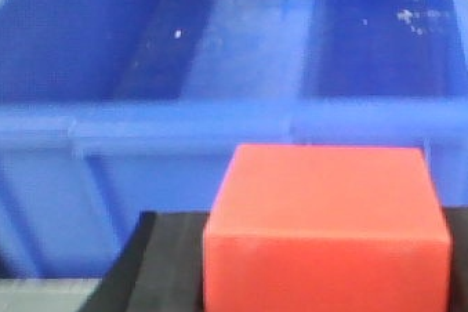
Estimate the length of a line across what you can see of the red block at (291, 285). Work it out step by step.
Real size ≈ 3.3 cm
Edges: (203, 285), (449, 285)
Apparent size = 449 - 203 = 246 px
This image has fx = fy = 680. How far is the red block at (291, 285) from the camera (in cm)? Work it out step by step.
Depth = focal length · real size / apparent size = 680 · 3.3 / 246 = 9.1 cm
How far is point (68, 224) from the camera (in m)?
0.443
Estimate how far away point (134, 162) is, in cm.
40.1
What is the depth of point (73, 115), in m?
0.386
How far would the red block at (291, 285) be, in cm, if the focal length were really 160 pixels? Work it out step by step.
Depth = focal length · real size / apparent size = 160 · 3.3 / 246 = 2.1 cm
